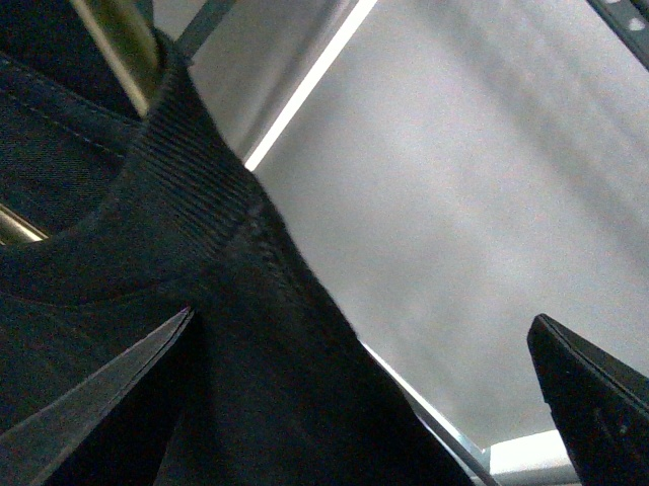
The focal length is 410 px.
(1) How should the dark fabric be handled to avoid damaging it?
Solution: Grasp a fold of it gently and lift slowly so that it doesn't snag or stretch.
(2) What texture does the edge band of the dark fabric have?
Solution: Ribbed, with fine parallel ridges
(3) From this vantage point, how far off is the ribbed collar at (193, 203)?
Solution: The ribbed collar at (193, 203) sits about 7.5 centimeters away.
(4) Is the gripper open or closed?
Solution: Open
